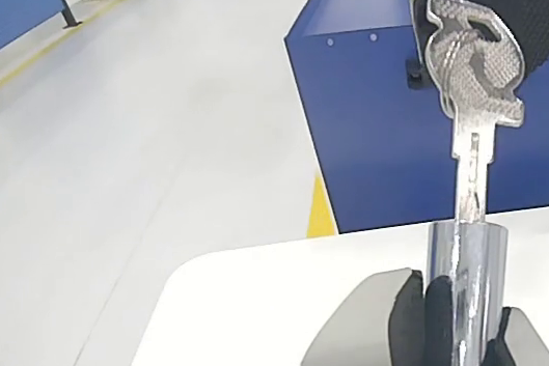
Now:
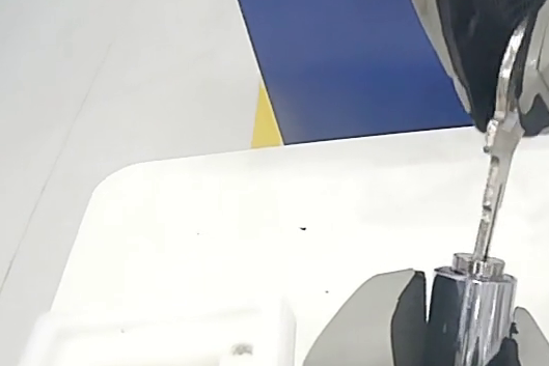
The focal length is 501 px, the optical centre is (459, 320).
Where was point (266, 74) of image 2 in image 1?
[326, 174]
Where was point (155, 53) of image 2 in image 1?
[222, 163]
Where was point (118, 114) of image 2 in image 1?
[188, 217]
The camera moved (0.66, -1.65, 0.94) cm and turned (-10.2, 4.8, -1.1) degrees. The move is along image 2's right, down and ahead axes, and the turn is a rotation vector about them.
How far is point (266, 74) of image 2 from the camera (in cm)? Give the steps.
Match in image 1: (326, 174)
Lens distortion: too large to triangulate
Depth ≈ 58.9 cm
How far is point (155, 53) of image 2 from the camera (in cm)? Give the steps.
Match in image 1: (222, 163)
Lens distortion: too large to triangulate
Depth ≈ 185.9 cm
